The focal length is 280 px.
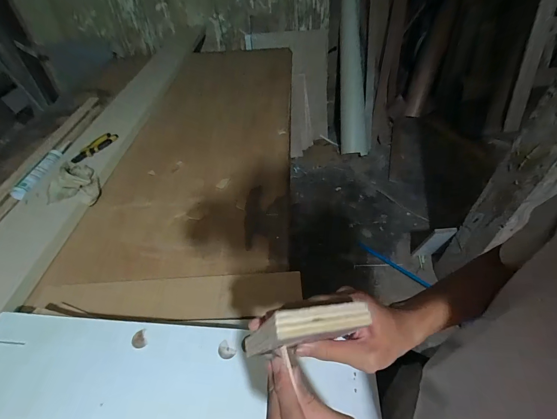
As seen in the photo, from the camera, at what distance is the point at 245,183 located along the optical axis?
898 mm

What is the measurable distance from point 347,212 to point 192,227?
148.7cm

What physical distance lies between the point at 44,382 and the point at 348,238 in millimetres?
1704

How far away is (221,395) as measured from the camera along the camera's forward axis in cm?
47.2

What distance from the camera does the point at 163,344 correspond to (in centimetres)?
52.8

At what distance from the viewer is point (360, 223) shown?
2030 millimetres

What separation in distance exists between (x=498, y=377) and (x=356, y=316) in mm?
177

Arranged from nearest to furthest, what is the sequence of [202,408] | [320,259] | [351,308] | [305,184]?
[351,308] < [202,408] < [320,259] < [305,184]

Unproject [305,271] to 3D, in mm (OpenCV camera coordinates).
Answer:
(164, 381, 1704)

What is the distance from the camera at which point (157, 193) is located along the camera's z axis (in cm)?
92.3

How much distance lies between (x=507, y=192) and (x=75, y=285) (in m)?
1.435

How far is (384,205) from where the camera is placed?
7.087 feet

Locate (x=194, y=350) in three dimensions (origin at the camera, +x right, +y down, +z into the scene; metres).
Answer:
(-0.156, 0.262, 0.519)

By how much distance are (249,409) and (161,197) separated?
2.225 ft

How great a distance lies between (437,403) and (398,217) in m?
1.826

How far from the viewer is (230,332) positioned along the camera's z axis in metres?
0.536

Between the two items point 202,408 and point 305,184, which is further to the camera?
point 305,184

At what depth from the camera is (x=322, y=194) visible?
7.184 feet

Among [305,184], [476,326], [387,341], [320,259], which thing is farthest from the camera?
[305,184]

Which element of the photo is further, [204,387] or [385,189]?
[385,189]

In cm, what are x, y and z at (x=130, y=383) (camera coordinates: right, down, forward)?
(-25.9, 30.3, 48.7)

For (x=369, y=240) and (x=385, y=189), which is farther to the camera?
(x=385, y=189)

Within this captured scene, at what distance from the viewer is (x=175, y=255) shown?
2.490ft
